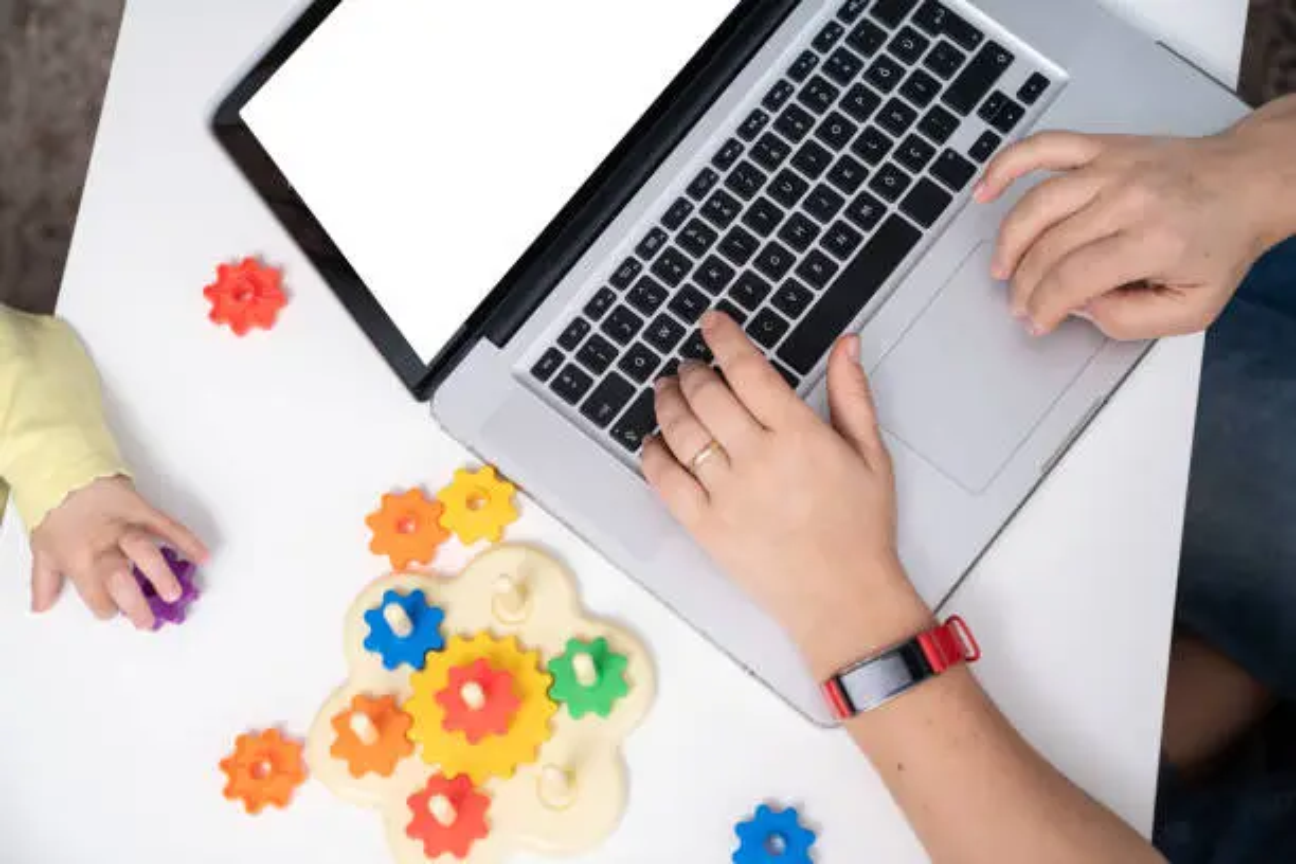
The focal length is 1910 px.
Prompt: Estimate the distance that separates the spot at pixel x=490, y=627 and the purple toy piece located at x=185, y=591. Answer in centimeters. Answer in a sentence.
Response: The distance separating the spot at pixel x=490, y=627 and the purple toy piece located at x=185, y=591 is roughly 16.2 centimeters.

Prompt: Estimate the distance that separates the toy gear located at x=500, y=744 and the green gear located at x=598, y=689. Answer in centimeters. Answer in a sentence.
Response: The distance separating the toy gear located at x=500, y=744 and the green gear located at x=598, y=689 is roughly 5.6 centimeters.

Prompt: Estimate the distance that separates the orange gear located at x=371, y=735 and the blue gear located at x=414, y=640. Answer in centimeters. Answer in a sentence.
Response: The distance separating the orange gear located at x=371, y=735 and the blue gear located at x=414, y=640 is roughly 5.3 centimeters.

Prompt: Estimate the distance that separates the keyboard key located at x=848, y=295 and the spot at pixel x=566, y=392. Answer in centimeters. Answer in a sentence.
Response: The distance separating the keyboard key located at x=848, y=295 and the spot at pixel x=566, y=392 is roughly 15.3 centimeters.

